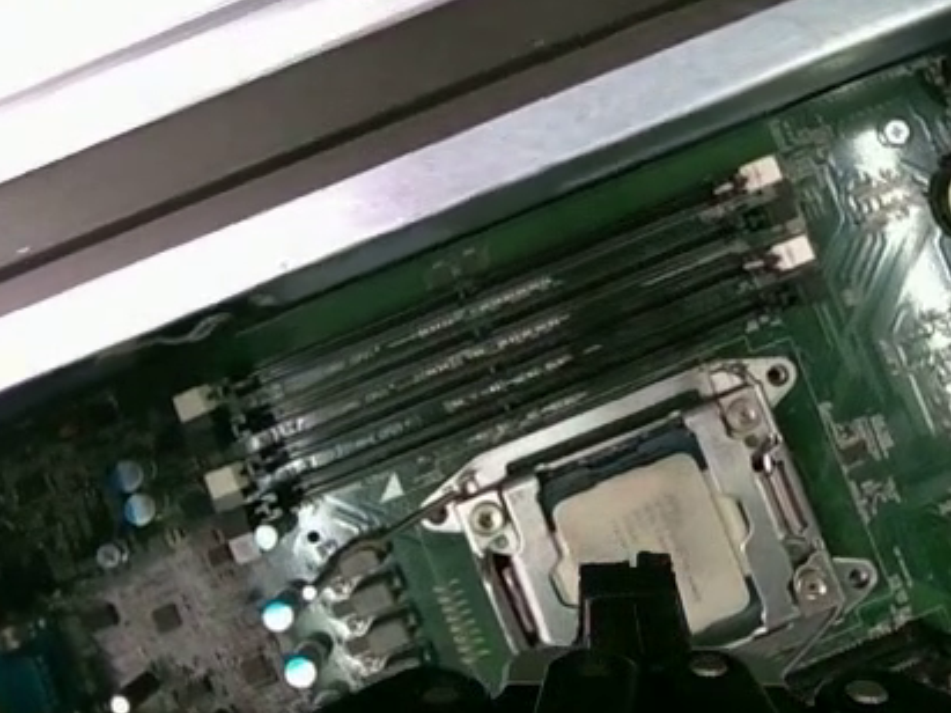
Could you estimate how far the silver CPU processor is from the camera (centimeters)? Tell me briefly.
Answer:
Estimated at 22.7 cm.
